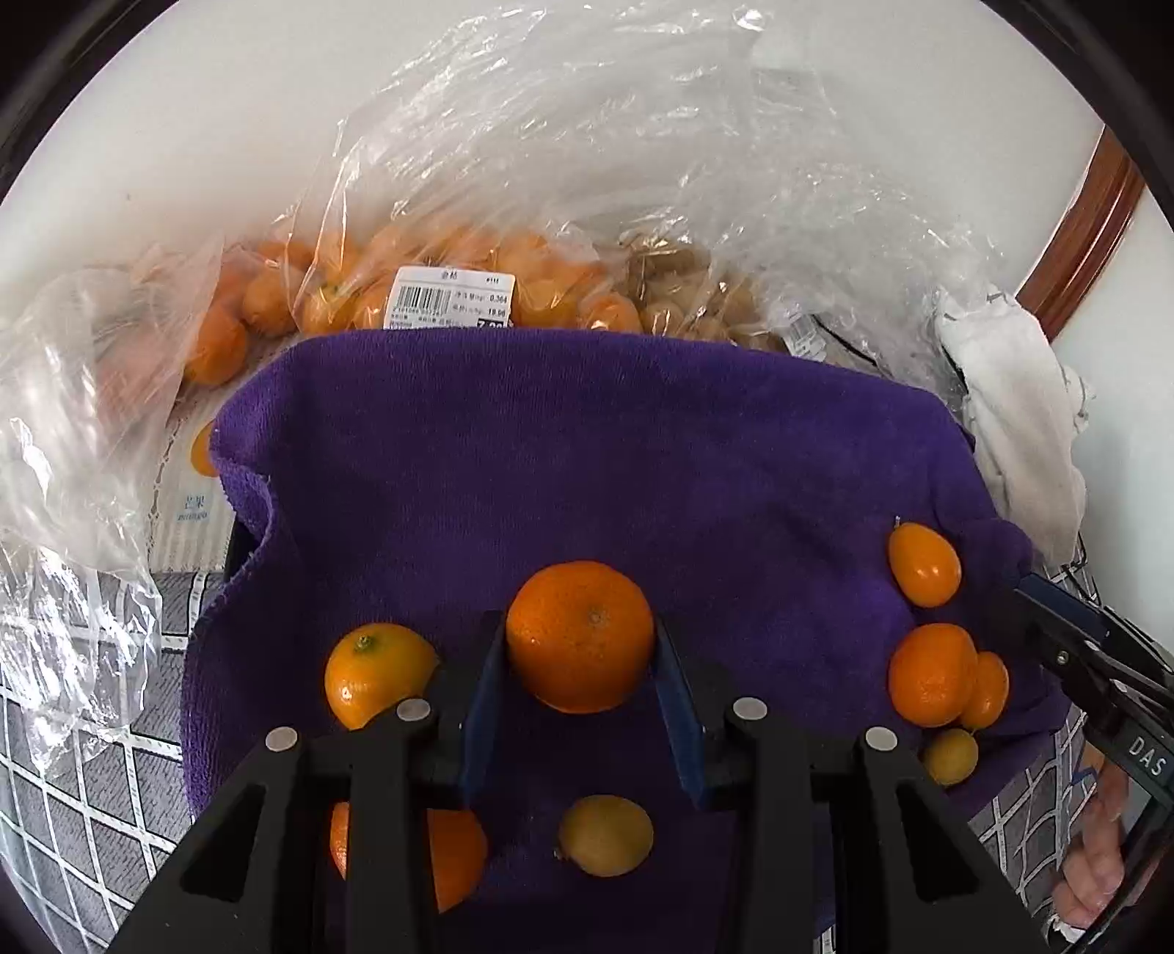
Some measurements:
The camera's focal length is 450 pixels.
Which side of the frame, right or left, holds the purple towel at pixel x=405, y=475?
A: right B: left
-> B
Drag the purple towel at pixel x=405, y=475 horizontally toward the nearest side edge of the frame. Which of its sides is at the back, right or left?
A: left B: right
-> B
